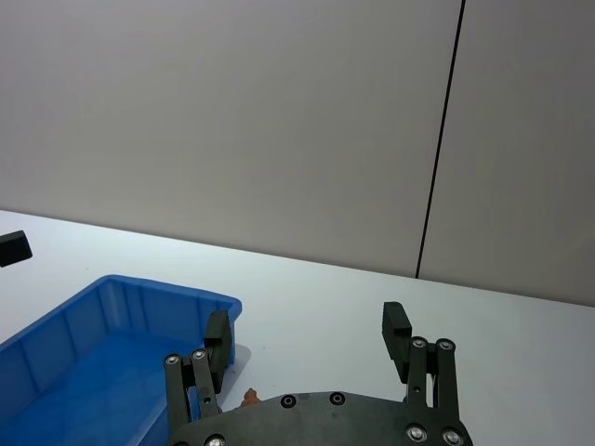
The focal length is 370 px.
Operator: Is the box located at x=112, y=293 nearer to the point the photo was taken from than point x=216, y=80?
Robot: Yes
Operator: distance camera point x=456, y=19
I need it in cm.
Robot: 43.7
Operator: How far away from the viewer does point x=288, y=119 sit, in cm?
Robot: 54.8
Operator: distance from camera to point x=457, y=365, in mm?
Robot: 405
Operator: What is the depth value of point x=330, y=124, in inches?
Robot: 20.9
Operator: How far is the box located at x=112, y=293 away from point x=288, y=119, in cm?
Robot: 33.6
